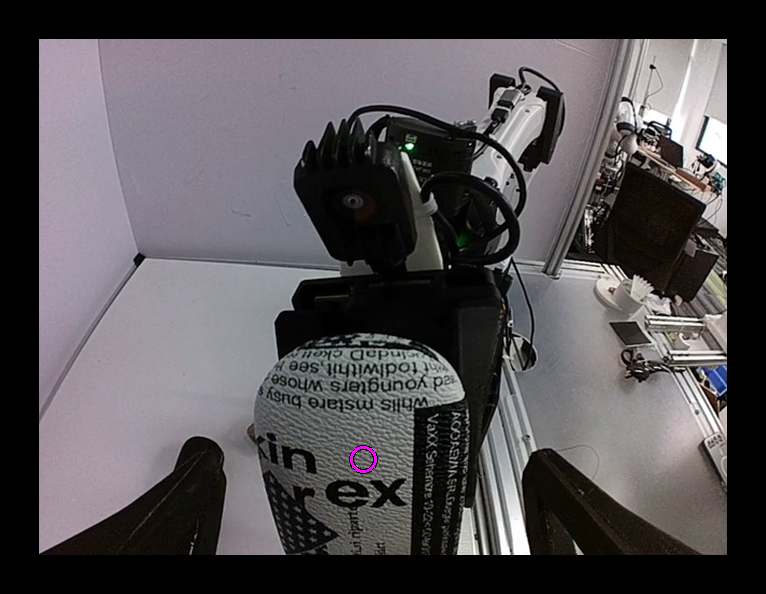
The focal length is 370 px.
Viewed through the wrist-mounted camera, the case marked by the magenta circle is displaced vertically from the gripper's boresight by 1.5 cm up.
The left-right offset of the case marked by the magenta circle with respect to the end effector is 0.2 cm left.
